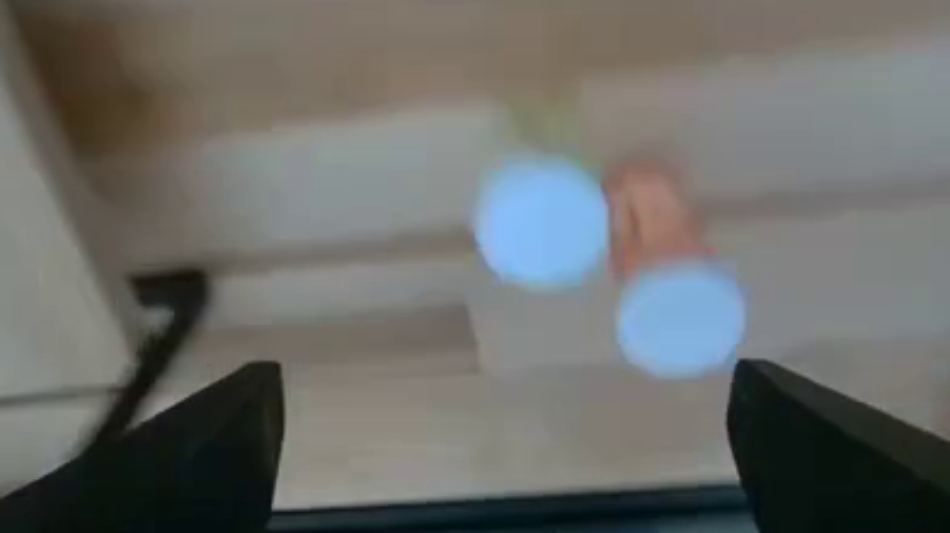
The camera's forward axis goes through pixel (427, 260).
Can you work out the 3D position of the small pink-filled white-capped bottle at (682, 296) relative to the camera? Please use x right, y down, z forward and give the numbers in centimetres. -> (5.0, 0.7, 15.8)
